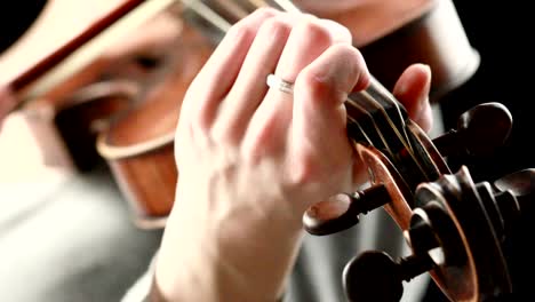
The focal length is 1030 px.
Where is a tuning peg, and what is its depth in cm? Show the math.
Pixel: (343, 211)
Opposite edges: (304, 227), (388, 192)
Size in pixels = sqrt((388 - 304)**2 + (227 - 192)**2) = 91 px
Physical size ~ 4.3 cm
Distance = focal length * physical size / size in pixels = 1030 * 4.3 / 91 = 48.7 cm
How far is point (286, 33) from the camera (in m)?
0.55
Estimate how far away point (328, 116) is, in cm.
52.9
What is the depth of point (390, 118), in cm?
54.3
